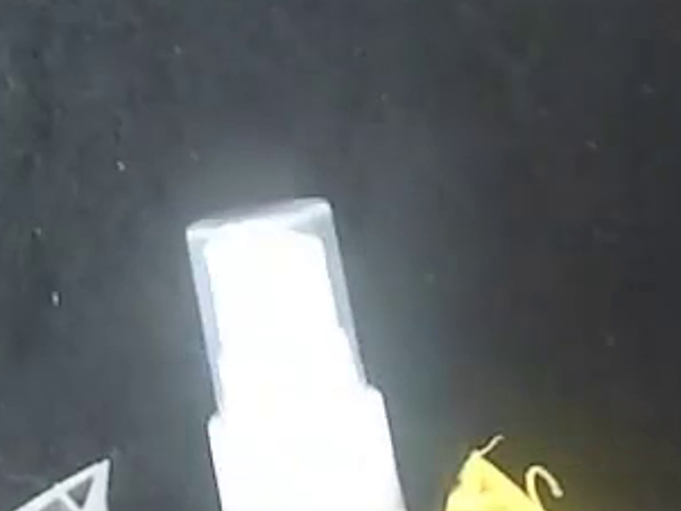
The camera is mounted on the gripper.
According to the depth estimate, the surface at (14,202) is fourteen centimetres from the camera.
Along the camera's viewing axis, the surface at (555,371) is fifteen centimetres out.
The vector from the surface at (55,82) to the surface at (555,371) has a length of eight centimetres.
